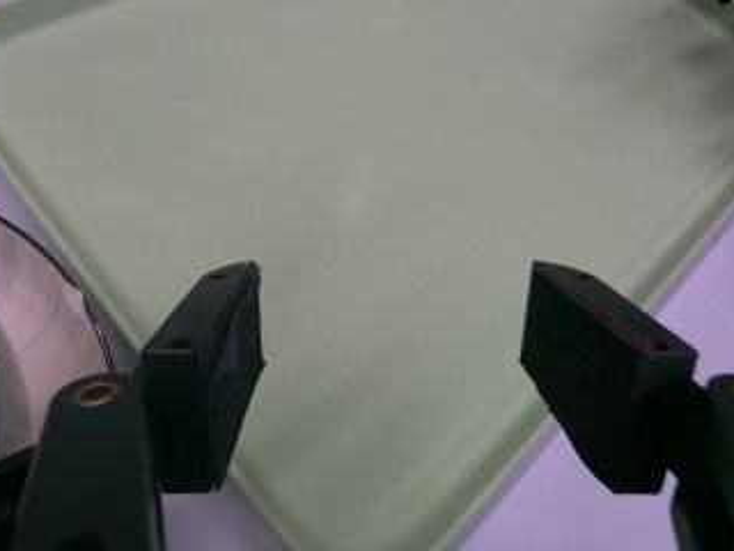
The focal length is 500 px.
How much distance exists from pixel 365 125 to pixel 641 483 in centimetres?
18.3

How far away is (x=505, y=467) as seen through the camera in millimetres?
161

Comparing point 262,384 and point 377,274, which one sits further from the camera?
point 377,274

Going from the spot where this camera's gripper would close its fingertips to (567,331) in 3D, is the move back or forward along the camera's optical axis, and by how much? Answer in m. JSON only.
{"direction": "back", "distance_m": 0.026}

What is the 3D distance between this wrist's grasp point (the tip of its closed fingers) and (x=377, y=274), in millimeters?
80

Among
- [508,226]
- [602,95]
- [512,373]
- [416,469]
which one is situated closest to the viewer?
[416,469]

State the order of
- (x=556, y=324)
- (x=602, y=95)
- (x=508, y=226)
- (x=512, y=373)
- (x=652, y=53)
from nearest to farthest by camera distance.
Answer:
1. (x=556, y=324)
2. (x=512, y=373)
3. (x=508, y=226)
4. (x=602, y=95)
5. (x=652, y=53)

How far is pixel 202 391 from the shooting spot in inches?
2.77

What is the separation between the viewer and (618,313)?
81 mm

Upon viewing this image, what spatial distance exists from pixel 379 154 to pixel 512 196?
62 millimetres

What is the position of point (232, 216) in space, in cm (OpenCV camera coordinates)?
(-5.2, -2.3, 19.1)

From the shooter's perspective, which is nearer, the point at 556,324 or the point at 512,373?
the point at 556,324

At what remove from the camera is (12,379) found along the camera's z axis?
0.100 metres

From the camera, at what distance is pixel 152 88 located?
0.689ft

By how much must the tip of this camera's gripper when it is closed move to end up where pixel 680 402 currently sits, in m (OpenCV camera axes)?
(0.040, 0.011, -0.042)

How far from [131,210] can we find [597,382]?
0.551ft

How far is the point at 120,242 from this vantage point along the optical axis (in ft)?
0.583

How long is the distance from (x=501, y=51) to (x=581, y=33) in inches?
2.32

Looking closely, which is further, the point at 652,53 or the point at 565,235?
the point at 652,53

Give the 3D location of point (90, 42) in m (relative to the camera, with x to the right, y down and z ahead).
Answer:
(-0.122, -0.103, 0.214)

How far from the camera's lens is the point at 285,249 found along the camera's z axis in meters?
0.190

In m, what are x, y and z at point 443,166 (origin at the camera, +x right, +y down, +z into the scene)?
(0.034, -0.048, 0.223)

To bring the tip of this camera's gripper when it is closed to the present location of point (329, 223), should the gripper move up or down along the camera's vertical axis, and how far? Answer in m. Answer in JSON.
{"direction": "up", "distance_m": 0.028}

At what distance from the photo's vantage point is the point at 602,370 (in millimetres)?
79

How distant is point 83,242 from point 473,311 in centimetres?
14.7

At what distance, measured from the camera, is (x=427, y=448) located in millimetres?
169
